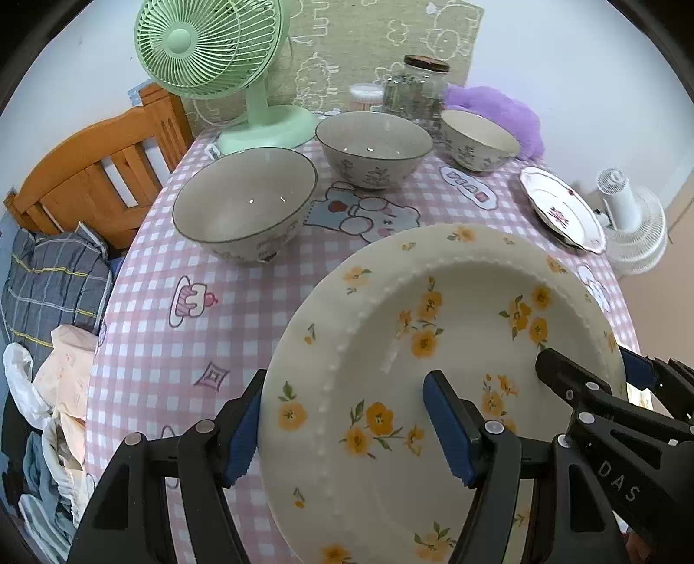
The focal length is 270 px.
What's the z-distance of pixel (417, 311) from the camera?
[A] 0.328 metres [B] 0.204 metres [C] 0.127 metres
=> [C]
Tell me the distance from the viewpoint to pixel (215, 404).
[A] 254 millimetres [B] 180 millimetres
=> [B]
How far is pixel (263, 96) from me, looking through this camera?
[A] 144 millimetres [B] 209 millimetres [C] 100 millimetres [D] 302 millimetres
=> [D]
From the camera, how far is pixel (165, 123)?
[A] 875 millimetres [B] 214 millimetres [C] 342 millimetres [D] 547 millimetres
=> [C]
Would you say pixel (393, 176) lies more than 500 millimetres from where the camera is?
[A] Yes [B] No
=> [B]
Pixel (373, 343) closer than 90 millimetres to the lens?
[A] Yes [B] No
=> [B]
